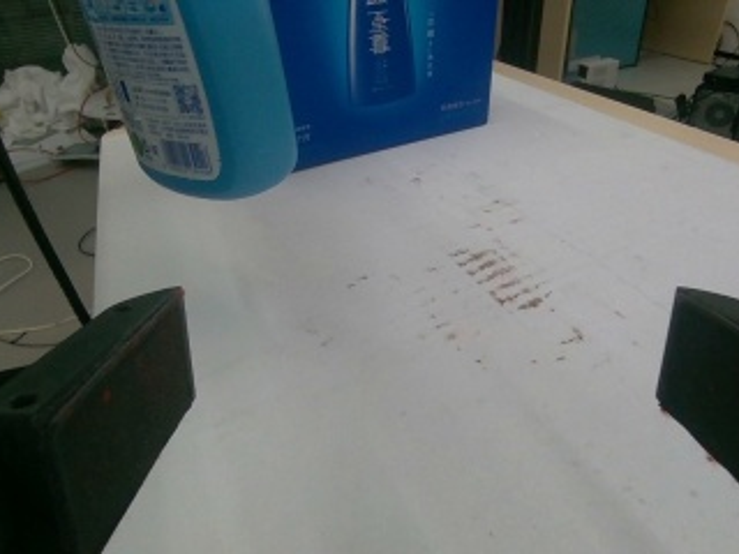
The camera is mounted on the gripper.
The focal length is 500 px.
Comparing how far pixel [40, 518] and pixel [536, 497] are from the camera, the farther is pixel [536, 497].
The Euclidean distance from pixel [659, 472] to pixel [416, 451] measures 75 mm.
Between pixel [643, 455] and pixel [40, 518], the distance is 159 mm.
